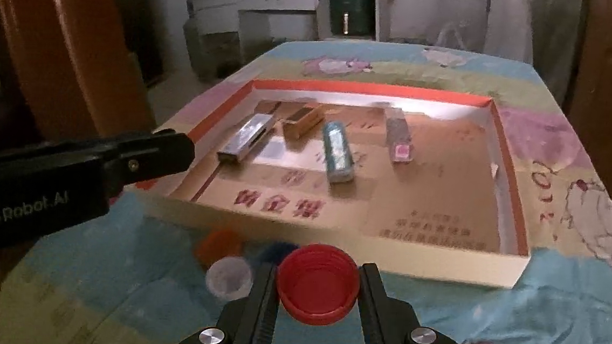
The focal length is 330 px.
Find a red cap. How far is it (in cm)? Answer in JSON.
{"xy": [318, 291], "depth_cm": 11.5}
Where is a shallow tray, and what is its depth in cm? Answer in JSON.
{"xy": [434, 256], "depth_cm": 18.5}
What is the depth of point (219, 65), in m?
2.078
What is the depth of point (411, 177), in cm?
27.8
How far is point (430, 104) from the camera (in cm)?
35.6
